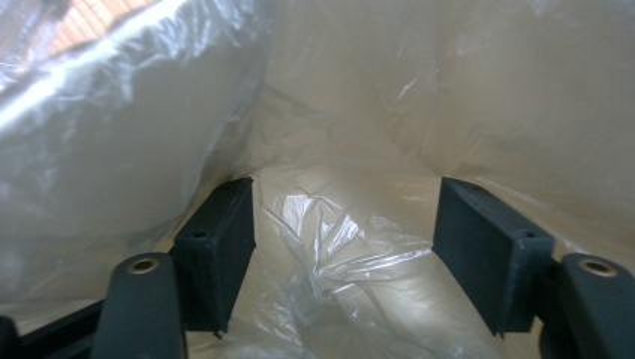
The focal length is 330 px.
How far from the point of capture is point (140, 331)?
4.9 cm

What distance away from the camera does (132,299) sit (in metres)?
0.05

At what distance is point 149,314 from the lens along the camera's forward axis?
0.05 meters

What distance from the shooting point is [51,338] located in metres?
0.06
